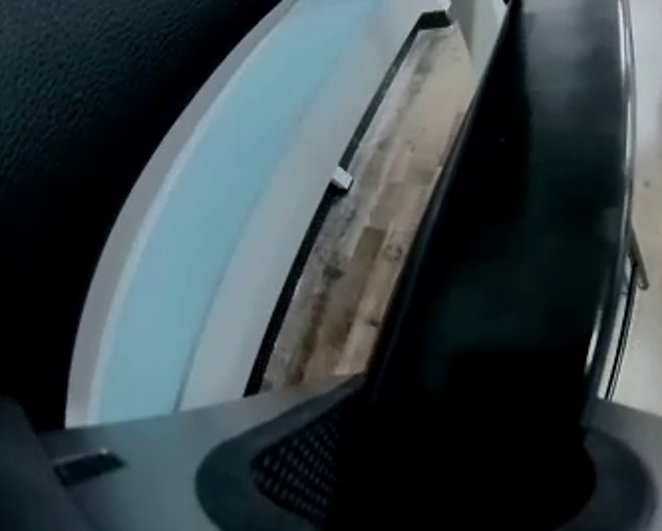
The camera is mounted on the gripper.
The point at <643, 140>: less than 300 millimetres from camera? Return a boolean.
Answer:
false
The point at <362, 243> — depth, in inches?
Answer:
42 inches
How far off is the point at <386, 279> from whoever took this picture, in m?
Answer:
0.95 metres
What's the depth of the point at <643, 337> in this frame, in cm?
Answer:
44 centimetres
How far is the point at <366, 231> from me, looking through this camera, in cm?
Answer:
107 centimetres
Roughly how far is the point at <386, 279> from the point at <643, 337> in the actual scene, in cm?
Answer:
73 centimetres
